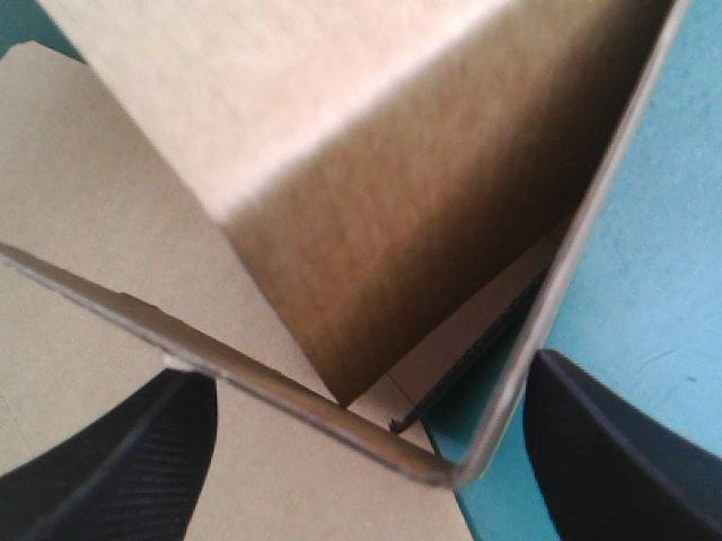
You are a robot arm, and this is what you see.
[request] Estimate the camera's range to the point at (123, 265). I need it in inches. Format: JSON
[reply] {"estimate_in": 12.8}
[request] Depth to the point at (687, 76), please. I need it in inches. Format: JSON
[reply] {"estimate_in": 10.2}
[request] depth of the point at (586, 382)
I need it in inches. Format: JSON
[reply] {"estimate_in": 4.0}
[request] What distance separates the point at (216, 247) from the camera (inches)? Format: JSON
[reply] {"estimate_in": 12.2}
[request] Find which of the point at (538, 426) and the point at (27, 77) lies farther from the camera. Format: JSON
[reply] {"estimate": "point at (27, 77)"}
